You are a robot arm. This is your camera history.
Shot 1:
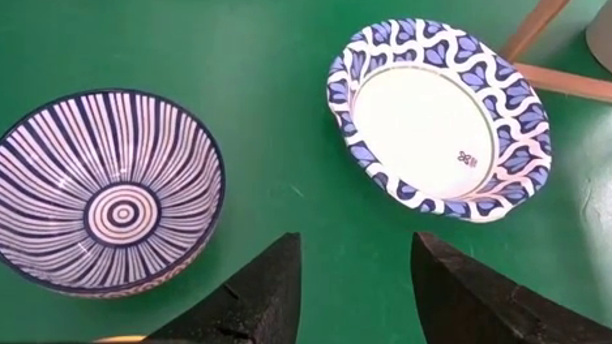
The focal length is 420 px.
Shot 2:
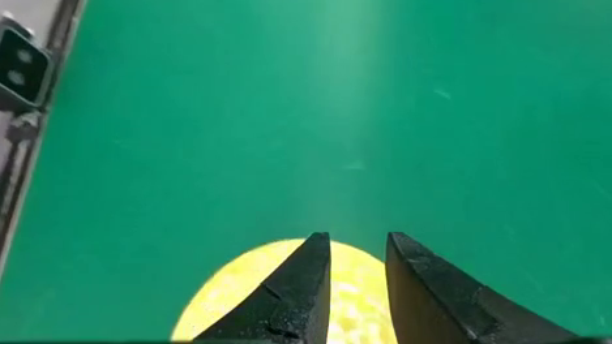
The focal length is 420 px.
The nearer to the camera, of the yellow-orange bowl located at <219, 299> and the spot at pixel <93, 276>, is the yellow-orange bowl located at <219, 299>.
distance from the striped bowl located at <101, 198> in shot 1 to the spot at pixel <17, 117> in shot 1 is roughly 0.090 m
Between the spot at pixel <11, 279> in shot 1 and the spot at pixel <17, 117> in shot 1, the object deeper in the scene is the spot at pixel <17, 117> in shot 1.
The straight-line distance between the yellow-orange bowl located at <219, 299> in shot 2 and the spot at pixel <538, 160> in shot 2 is 0.198 m.
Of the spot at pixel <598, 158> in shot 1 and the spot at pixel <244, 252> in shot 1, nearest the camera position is the spot at pixel <244, 252> in shot 1.
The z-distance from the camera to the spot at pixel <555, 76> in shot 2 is 0.268 m.
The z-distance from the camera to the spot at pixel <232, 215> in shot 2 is 0.268 m.
